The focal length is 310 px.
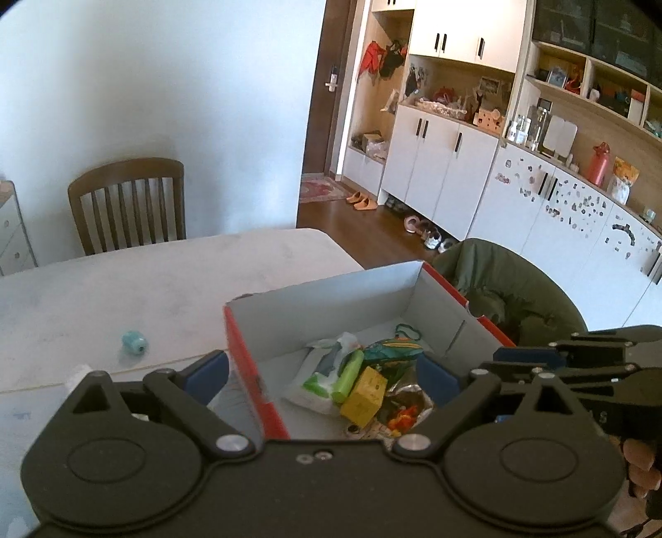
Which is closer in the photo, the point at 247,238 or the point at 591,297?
the point at 247,238

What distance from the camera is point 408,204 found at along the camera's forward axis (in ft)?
7.90

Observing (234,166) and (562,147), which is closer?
(234,166)

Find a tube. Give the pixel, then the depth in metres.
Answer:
(350, 374), 0.326 metres

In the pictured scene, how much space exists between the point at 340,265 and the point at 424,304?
19.4 cm

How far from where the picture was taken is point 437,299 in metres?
0.41

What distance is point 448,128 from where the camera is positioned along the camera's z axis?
1.85 m

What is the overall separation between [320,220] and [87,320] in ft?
6.91

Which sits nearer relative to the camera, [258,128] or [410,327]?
[410,327]

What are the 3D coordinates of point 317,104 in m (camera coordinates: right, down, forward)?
(-0.080, -1.744, 2.674)

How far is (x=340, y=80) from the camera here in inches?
101.36

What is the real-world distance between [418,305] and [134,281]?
467 mm

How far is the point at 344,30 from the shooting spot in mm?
2242

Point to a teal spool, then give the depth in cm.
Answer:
(135,342), 34.0 cm

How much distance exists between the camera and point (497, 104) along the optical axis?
5.662 ft

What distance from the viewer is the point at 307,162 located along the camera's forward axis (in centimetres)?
302.7

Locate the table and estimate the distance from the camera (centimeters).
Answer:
(145, 282), 45.8 centimeters

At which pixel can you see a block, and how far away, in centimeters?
[364, 395], 29.3 centimeters

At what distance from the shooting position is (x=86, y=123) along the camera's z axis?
0.75 meters

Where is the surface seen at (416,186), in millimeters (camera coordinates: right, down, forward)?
(708, -756, 2271)

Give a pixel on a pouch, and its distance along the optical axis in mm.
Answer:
[393, 350], 361 mm

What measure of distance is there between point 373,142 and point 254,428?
9.037 ft
